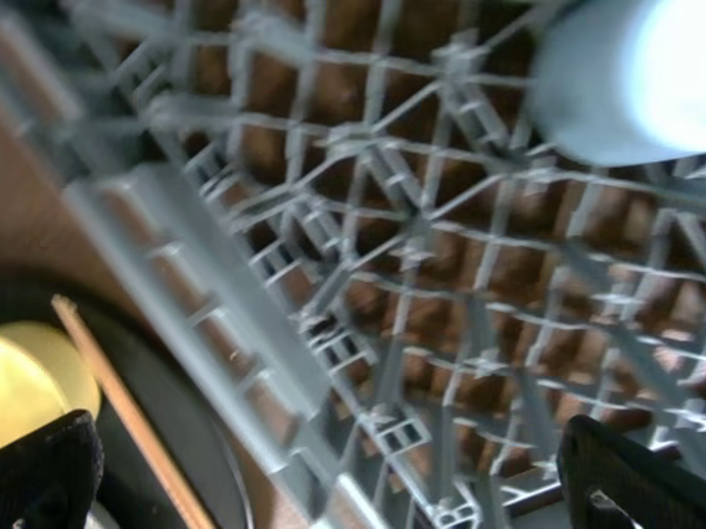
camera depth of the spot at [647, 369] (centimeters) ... 21.7
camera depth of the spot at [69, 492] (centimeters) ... 8.2
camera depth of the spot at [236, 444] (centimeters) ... 34.2
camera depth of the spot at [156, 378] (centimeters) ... 33.9
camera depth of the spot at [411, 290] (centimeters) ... 27.3
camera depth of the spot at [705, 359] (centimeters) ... 25.0
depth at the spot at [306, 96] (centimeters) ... 25.8
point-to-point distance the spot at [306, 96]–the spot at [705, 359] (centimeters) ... 24.6
